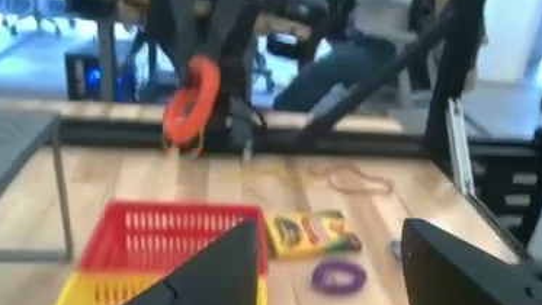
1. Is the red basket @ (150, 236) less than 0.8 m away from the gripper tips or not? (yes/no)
Yes.
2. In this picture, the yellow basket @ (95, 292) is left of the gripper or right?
Left.
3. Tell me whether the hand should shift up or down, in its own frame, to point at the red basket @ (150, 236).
Down.
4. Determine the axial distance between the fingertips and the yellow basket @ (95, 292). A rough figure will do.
21 cm.
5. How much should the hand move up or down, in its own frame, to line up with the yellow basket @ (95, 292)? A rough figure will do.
17 cm down.
